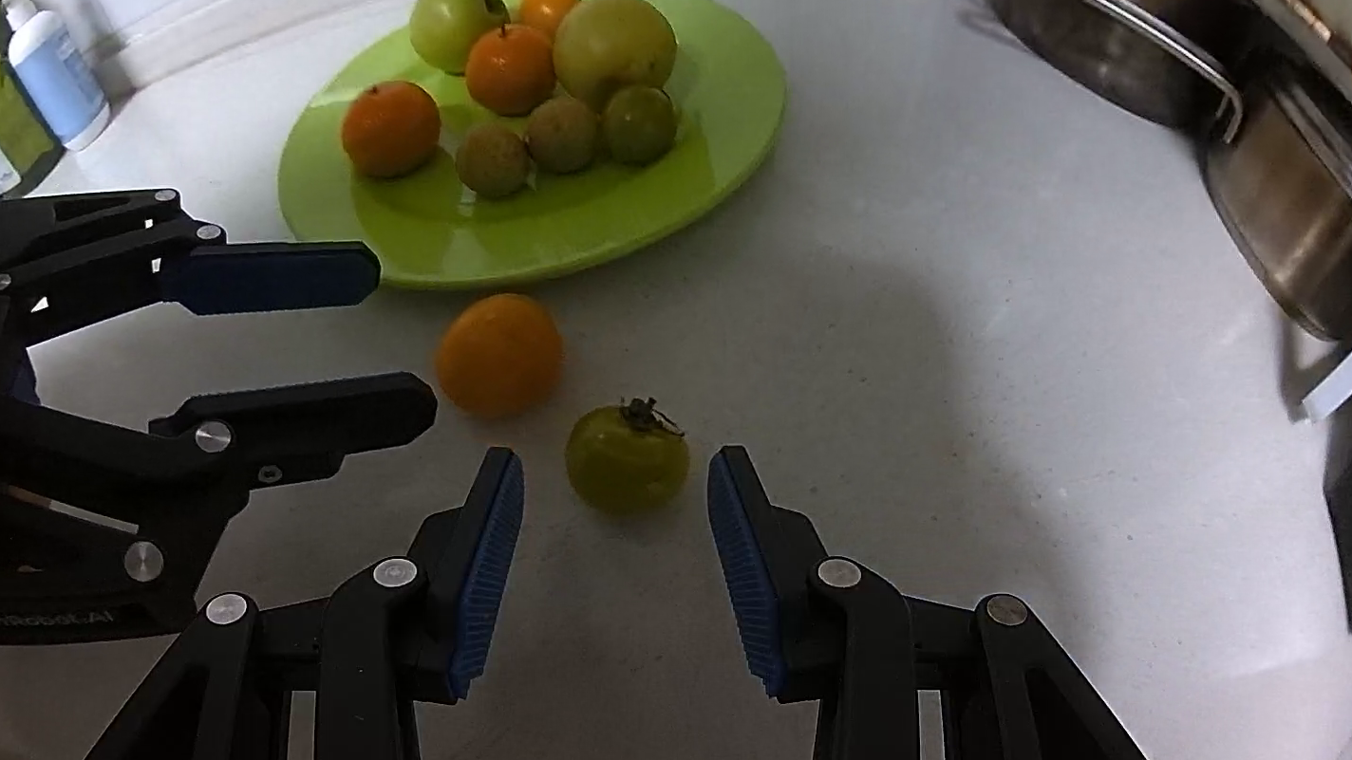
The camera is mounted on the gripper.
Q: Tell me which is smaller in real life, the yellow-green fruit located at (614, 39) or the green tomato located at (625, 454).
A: the green tomato
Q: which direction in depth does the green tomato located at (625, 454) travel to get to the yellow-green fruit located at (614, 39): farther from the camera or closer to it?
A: farther
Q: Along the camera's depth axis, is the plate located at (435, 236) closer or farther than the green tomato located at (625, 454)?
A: farther
